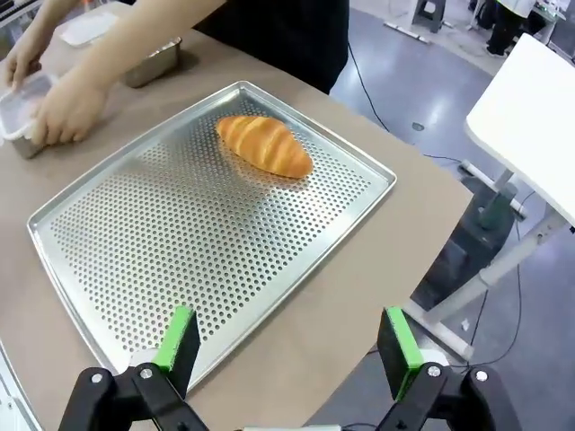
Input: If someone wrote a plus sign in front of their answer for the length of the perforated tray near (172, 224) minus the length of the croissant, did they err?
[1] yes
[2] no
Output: 2
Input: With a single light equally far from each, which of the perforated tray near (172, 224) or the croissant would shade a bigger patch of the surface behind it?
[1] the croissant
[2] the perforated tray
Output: 2
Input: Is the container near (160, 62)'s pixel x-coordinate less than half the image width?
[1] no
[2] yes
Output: 2
